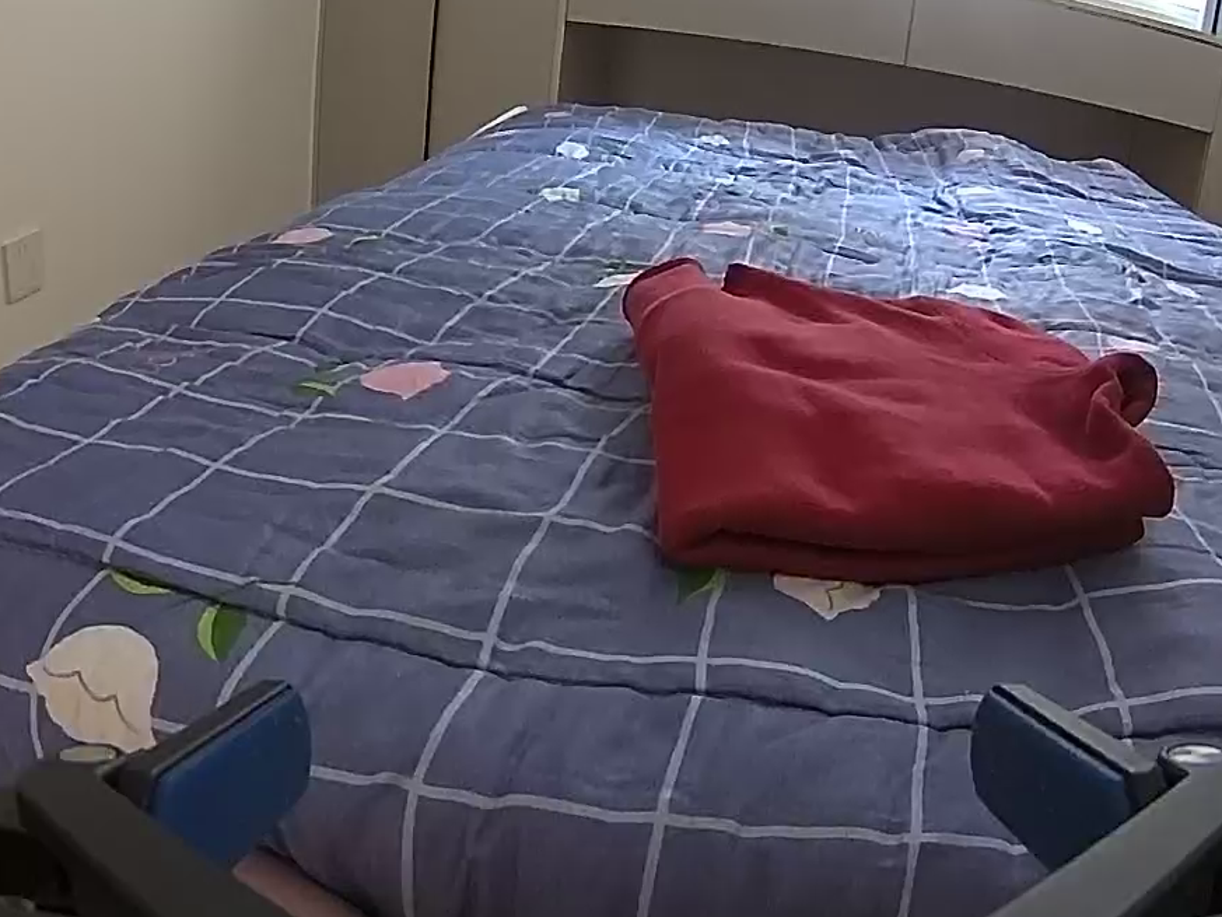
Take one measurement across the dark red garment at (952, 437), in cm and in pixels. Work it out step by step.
Real size: about 20.1 cm
Endpoints: (653, 409), (1159, 457)
Apparent size = sqrt((1159 - 653)^2 + (457 - 409)^2) = 508 px
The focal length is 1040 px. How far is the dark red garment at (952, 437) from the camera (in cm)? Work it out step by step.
Depth = focal length * real size / apparent size = 1040 * 20.1 / 508 = 41.1 cm
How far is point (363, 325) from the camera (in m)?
0.56
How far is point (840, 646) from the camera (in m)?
0.33
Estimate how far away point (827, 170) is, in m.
1.22
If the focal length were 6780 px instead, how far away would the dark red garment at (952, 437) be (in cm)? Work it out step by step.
Depth = focal length * real size / apparent size = 6780 * 20.1 / 508 = 268.3 cm
